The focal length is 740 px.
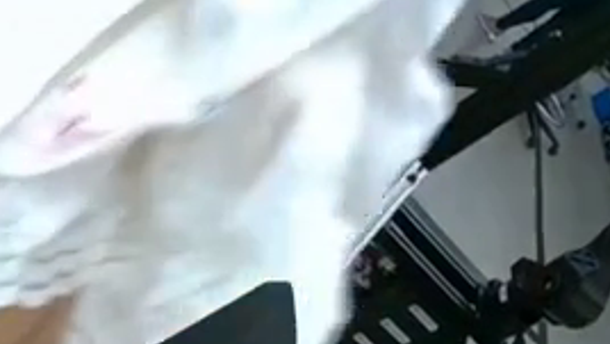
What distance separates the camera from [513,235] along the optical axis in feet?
12.455

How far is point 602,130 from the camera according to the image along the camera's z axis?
598.0 centimetres

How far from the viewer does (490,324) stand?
2.962ft

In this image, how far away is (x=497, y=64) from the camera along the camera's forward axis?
0.720m

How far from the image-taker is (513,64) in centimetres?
71.0

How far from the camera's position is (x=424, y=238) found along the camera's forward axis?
2.972 ft

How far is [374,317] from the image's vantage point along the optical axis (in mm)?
912

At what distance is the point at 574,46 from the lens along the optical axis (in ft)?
2.201

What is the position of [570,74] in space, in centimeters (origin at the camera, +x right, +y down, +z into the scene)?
(25.5, -9.5, 68.2)

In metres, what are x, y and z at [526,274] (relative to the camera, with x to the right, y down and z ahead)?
(0.275, 0.127, 0.884)

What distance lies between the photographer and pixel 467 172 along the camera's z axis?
12.445 feet
